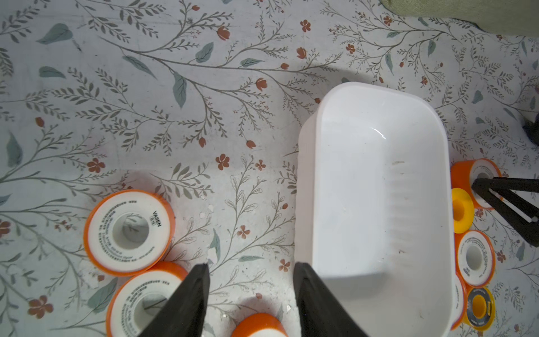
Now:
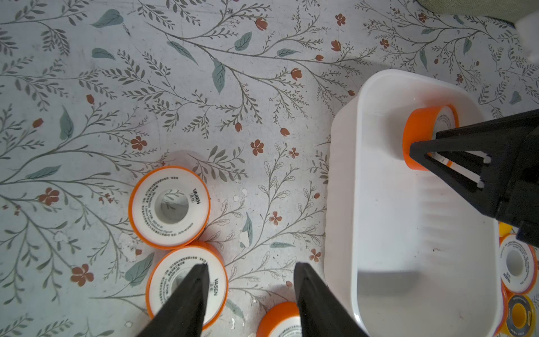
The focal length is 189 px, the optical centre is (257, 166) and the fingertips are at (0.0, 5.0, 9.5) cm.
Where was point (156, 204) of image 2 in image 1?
[115, 229]
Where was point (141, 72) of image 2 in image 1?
[96, 90]
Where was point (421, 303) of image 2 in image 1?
[388, 303]
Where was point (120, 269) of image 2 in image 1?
[82, 297]
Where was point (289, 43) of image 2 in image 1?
[253, 53]
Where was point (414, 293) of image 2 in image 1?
[381, 295]
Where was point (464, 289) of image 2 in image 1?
[424, 289]
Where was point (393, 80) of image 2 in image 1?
[353, 92]
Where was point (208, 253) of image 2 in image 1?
[171, 276]
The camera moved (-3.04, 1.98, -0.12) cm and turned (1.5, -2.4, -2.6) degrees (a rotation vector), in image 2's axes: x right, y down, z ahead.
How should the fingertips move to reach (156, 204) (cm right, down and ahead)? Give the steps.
Same point in image 1: (115, 229)
Lens distortion: small
Corrected for the turn = (115, 229) rotated by (-1.5, 2.4, 2.6) degrees = (123, 226)
Disparity in x = 123 - 156 = -33 px
Pixels from centre = 123 - 257 = -134 px
Depth = (focal length · move right - pixels from centre · move ahead) / disparity = (189 · (-3.04) - (-134) · (-0.12)) / (-33) = (-574.56 - 16.08) / (-33) = -590.64 / (-33) = 17.9 cm
Right of the camera ≈ -9.5 cm
Down from the camera ≈ 3.3 cm
Offset = (right, down, depth) - fingertips = (-9.5, 3.3, 17.9) - (0.0, 5.0, 9.5) = (-9.5, -1.7, 8.4) cm
Between the fingers? no
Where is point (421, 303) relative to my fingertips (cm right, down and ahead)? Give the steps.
Same point in image 1: (388, 303)
Lens distortion: small
Corrected for the turn = (388, 303) rotated by (-1.5, 2.4, 2.6) degrees = (396, 321)
Disparity in x = 396 - 421 = -25 px
Pixels from centre = 396 - 257 = 139 px
Depth = (focal length · move right - pixels from centre · move ahead) / disparity = (189 · (-3.04) - 139 · (-0.12)) / (-25) = (-574.56 - (-16.68)) / (-25) = -557.88 / (-25) = 22.3 cm
Right of the camera ≈ 19.5 cm
Down from the camera ≈ 15.2 cm
Offset = (right, down, depth) - fingertips = (19.5, 15.2, 22.3) - (0.0, 5.0, 9.5) = (19.5, 10.2, 12.8) cm
Between the fingers? no
